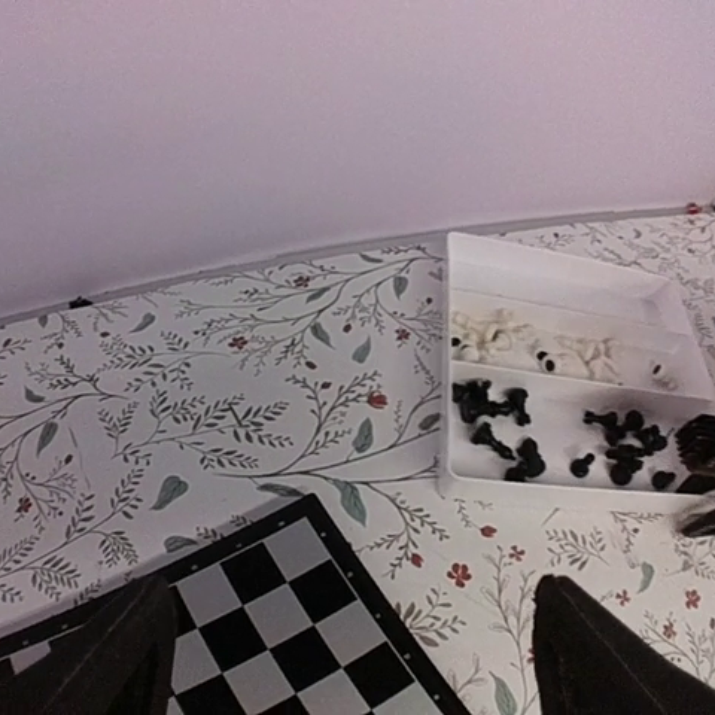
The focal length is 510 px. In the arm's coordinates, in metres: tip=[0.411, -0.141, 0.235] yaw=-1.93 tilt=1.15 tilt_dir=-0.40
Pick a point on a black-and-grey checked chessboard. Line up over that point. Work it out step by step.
Black-and-grey checked chessboard: at (288, 632)
Spot straight below the gripper: (321, 672)
Offset right in the picture: about -0.020 m
Offset up in the picture: about 0.025 m
Picture right, in the arm's axes = (cos(yaw), sin(yaw)) = (cos(-1.93), sin(-1.93)) = (-0.352, -0.936)
Picture up, in the arm's axes = (-sin(yaw), cos(yaw)) = (0.936, -0.352)
Move = offset right * picture right + offset up * picture up = -0.020 * (-0.352, -0.936) + 0.025 * (0.936, -0.352) = (0.030, 0.010) m
Goal = tip + move = (0.411, -0.141) + (0.030, 0.010) = (0.441, -0.131) m
Distance to move = sqrt(0.030^2 + 0.010^2) = 0.032 m
Already lined up (within 0.02 m)? 0.032 >= 0.02, so no
